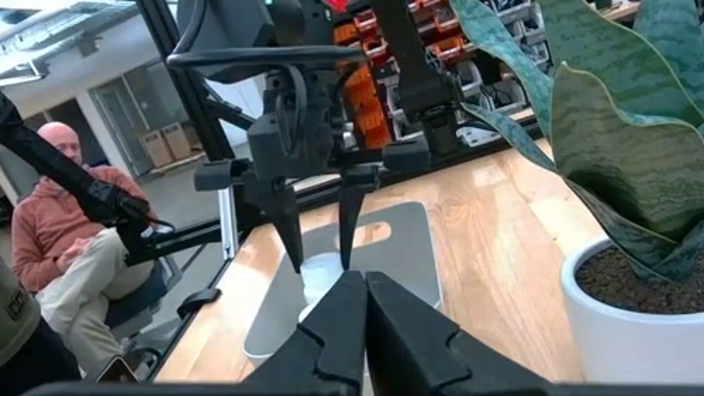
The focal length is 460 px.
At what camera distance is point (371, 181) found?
1.166 ft

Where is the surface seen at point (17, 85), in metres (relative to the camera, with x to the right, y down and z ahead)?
(-3.337, -1.128, 4.289)

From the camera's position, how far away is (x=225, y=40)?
27.2cm

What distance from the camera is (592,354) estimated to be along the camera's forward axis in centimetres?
26.6

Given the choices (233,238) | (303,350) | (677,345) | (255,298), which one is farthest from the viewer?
(233,238)

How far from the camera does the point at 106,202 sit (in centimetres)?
79.7

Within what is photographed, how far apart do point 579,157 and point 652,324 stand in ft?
0.316

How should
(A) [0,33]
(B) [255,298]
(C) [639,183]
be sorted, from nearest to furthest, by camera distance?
1. (C) [639,183]
2. (B) [255,298]
3. (A) [0,33]

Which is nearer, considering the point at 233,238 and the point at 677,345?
the point at 677,345

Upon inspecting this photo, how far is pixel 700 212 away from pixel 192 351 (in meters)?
0.459

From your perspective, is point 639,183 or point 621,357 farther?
point 621,357

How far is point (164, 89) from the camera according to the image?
461.2cm

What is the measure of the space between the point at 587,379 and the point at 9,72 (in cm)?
548.5

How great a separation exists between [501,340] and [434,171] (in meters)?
0.431

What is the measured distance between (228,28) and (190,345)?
0.365 metres

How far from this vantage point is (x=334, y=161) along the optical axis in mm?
358

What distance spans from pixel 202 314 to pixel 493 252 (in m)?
0.354

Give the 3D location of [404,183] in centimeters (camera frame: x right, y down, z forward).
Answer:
(8.4, -2.2, 75.3)

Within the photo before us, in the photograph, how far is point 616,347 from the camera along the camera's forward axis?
24.3 centimetres

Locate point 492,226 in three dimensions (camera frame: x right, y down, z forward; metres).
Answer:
(0.157, 0.032, 0.526)

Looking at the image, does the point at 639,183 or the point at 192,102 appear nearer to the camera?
the point at 639,183

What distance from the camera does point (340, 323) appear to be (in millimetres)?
74

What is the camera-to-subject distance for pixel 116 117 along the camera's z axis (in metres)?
4.521
